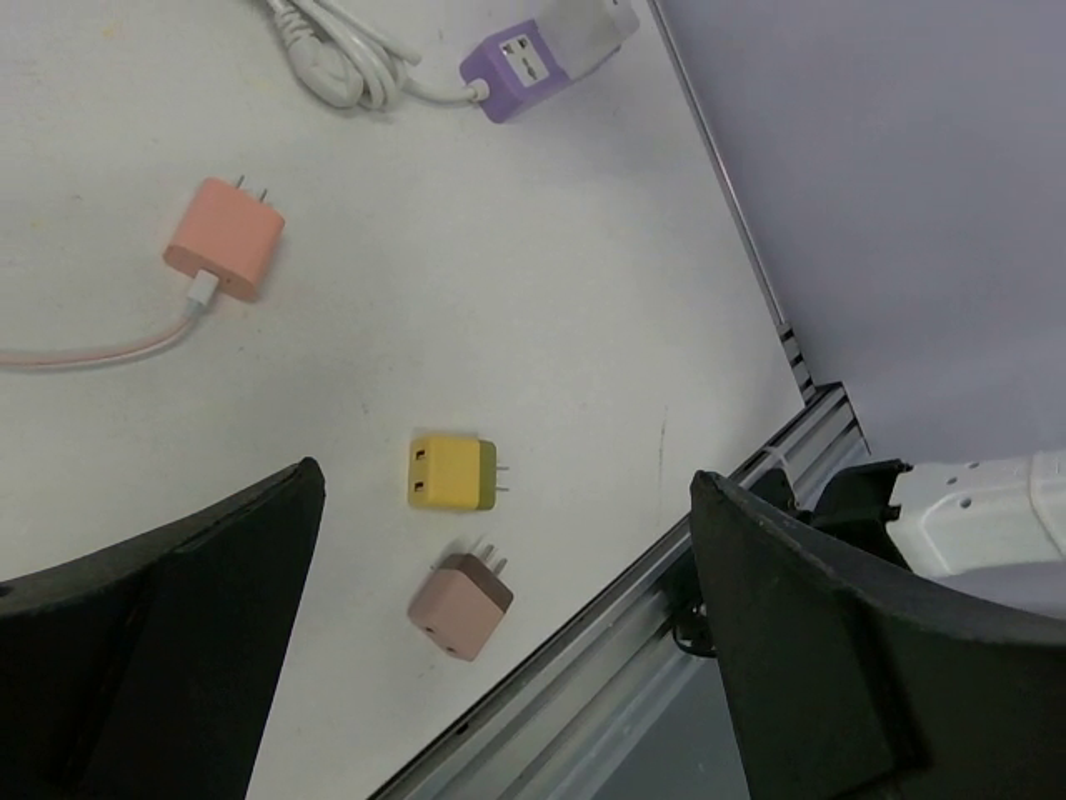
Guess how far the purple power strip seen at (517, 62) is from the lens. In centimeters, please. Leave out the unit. 45.9
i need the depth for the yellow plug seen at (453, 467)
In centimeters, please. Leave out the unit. 36.9
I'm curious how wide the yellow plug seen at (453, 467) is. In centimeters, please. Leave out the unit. 5.0
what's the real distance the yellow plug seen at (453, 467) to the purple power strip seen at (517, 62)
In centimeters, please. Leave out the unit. 29.4
